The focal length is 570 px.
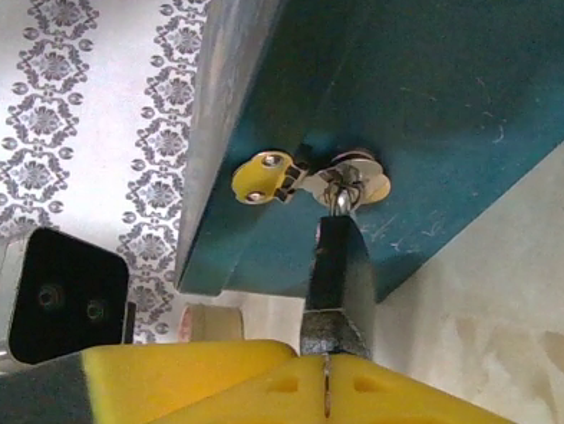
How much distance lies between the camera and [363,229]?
0.16m

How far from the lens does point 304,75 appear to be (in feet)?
0.35

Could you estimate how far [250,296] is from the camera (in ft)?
1.43

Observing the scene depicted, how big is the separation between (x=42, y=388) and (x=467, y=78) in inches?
3.93

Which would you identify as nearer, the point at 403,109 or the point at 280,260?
the point at 403,109

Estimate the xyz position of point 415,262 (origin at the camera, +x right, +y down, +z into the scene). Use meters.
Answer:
(0.043, 0.016, 0.182)

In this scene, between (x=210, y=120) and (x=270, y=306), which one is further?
(x=270, y=306)

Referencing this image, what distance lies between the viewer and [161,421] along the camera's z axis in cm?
7.3

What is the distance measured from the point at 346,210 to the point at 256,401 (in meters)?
0.07

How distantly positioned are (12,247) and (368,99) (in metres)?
0.13

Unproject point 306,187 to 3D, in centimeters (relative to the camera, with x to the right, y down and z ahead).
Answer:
(0.6, -0.6, 13.8)

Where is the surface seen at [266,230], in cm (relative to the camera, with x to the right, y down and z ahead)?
(-0.4, 0.5, 16.4)

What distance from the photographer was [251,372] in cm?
10.7

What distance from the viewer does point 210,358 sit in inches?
4.23

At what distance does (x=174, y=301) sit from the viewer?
26.25 inches

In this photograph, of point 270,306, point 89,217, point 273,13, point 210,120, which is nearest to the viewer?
point 273,13

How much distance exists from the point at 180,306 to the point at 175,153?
17.7 cm

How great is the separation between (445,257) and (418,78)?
0.259ft

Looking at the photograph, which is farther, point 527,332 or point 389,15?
point 527,332

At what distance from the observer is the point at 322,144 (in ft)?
0.41

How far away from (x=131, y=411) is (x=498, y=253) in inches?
3.83

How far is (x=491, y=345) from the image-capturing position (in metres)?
0.14

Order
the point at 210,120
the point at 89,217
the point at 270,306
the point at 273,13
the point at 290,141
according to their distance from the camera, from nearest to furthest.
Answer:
1. the point at 273,13
2. the point at 290,141
3. the point at 210,120
4. the point at 270,306
5. the point at 89,217
